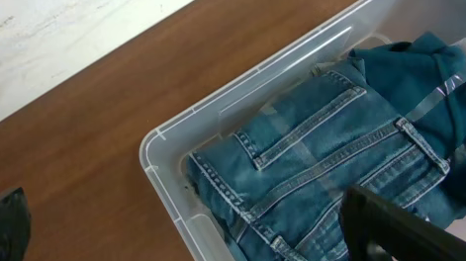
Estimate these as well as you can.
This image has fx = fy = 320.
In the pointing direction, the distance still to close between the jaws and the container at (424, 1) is 31 centimetres.
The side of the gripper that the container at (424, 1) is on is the right.
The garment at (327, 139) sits 29 centimetres from the gripper's fingertips.
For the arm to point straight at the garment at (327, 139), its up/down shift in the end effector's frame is 13 centimetres down.
